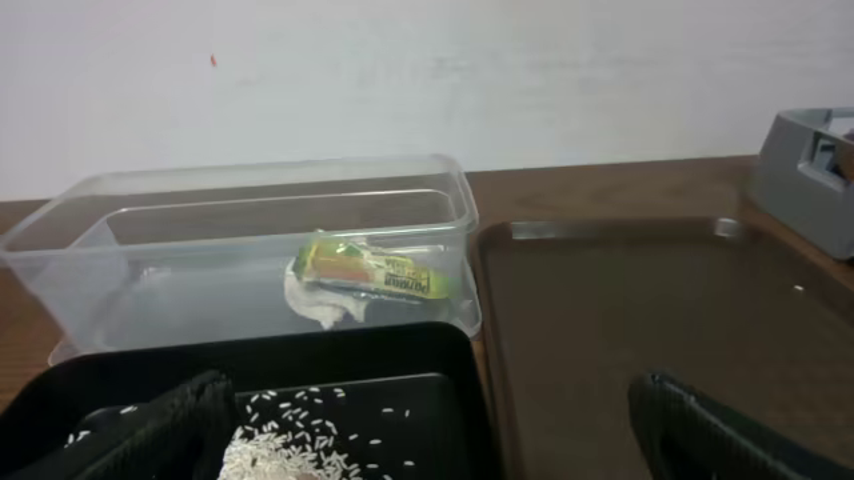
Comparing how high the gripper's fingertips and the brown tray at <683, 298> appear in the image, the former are lower.
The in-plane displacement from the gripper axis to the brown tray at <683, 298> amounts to 21.8 cm right and 13.5 cm down.
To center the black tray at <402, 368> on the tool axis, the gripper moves 2.0 cm left and 14.4 cm down.
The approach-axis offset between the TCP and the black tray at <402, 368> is 16.6 cm.
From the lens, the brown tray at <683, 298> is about 37.0 cm away.
